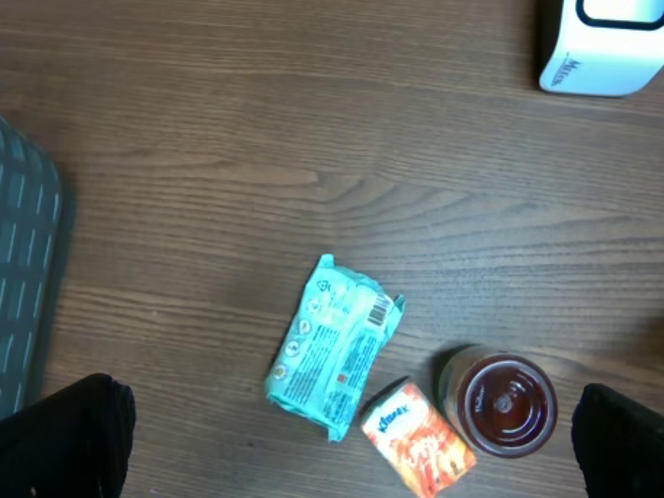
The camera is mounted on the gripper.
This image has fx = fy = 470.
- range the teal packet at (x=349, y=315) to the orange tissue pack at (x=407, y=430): 9.4 cm
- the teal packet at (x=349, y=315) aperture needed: 6.9 cm
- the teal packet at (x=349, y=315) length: 11.4 cm
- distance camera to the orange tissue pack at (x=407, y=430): 34.6 cm
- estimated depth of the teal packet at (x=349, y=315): 36.6 cm
